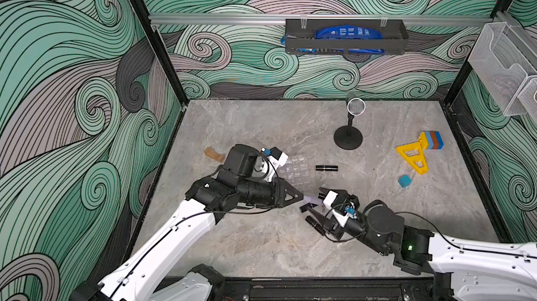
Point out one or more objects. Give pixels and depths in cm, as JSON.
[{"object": "yellow triangle toy block", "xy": [414, 153], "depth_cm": 106.5}, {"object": "blue object in basket", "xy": [335, 32], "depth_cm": 94.5}, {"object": "black microphone stand", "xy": [348, 137], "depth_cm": 109.2}, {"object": "multicolour stacked toy blocks", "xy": [434, 140], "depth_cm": 107.0}, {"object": "teal cube block", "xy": [404, 181], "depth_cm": 97.2}, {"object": "black wire shelf basket", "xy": [306, 37], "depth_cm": 95.9}]
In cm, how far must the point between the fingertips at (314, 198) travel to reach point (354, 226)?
12.6
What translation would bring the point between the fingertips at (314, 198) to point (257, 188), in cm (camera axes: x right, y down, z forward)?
-13.1, -4.0, -7.1
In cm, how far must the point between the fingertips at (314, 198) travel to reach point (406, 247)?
23.5
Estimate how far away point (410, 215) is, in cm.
59.2
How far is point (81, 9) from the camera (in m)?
0.708
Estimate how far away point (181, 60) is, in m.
1.128
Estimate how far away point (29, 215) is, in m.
0.569
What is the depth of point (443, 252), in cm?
53.0
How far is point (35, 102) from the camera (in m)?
0.584
